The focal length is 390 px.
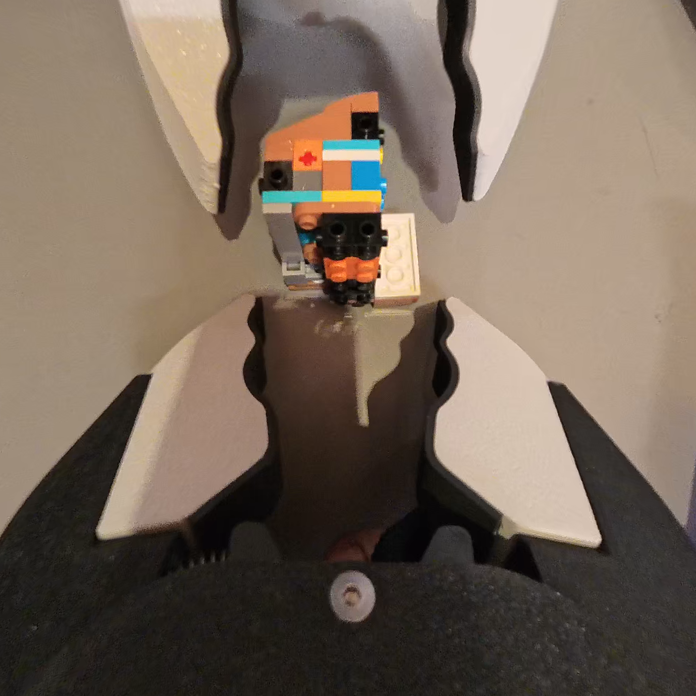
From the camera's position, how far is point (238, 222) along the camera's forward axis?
15.4 cm

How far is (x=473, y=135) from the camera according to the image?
0.354 feet

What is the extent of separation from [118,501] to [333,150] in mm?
94

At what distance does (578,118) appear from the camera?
0.16 metres

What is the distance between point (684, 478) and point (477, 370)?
0.11m

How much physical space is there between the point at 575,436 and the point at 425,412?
0.07m

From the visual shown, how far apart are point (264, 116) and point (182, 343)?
0.12 meters

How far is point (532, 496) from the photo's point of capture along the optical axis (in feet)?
0.22

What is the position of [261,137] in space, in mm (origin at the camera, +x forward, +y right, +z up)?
(160, -37, 90)

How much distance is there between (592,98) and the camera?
0.16 m

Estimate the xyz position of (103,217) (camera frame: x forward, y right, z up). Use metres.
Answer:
(0.154, -0.098, 0.053)

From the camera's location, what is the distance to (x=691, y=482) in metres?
0.14

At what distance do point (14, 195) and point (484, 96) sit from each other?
18.0 cm

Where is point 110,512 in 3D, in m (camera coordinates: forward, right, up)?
(0.065, -0.038, -0.026)

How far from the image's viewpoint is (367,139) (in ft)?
0.34

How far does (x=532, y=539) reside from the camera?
0.06m

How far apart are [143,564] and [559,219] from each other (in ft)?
0.56

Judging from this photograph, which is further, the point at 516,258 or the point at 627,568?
the point at 516,258

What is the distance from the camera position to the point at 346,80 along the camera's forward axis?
16.4 cm

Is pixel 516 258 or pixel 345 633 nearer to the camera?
pixel 345 633
